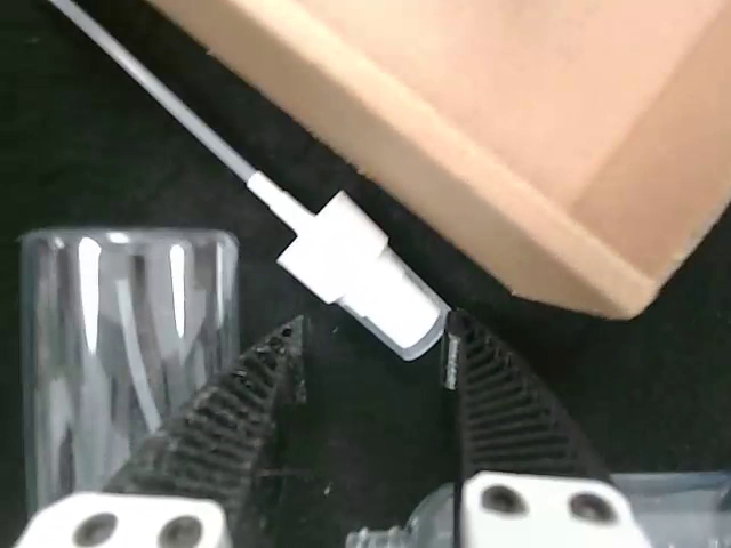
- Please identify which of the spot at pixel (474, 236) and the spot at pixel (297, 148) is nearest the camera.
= spot at pixel (474, 236)
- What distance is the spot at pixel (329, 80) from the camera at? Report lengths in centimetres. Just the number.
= 8.5
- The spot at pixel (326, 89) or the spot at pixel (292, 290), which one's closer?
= spot at pixel (326, 89)
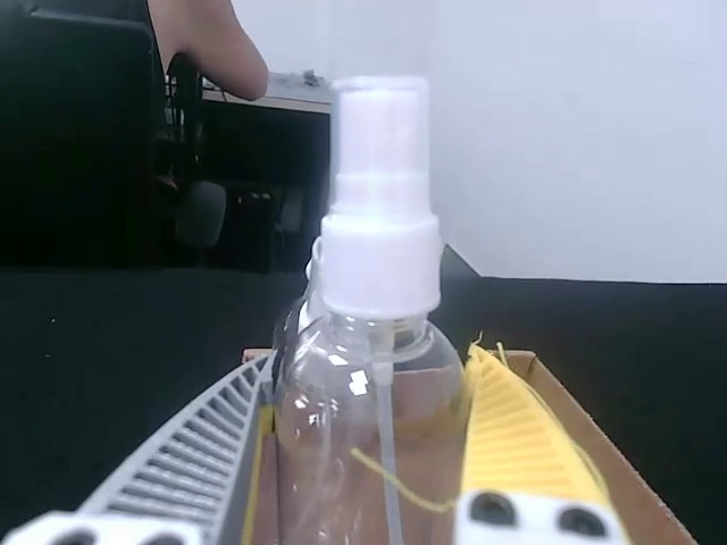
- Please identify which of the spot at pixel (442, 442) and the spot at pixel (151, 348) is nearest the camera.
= spot at pixel (442, 442)
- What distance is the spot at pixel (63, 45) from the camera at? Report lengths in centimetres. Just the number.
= 48.1
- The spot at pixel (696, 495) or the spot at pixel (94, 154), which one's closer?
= spot at pixel (696, 495)
